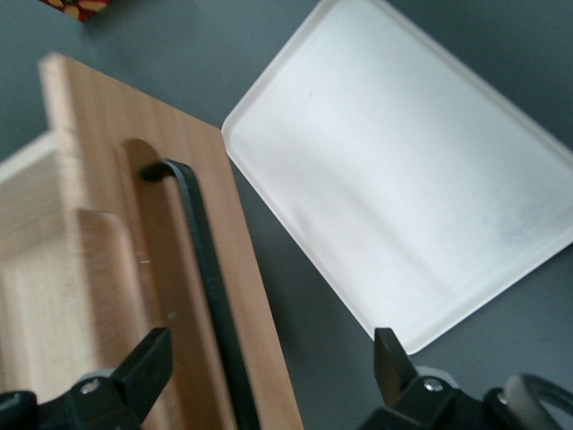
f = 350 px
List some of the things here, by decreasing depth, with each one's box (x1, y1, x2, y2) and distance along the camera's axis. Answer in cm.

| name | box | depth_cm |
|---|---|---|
| white plastic tray | [223, 0, 573, 353] | 39.7 |
| wooden drawer | [0, 55, 302, 429] | 17.3 |

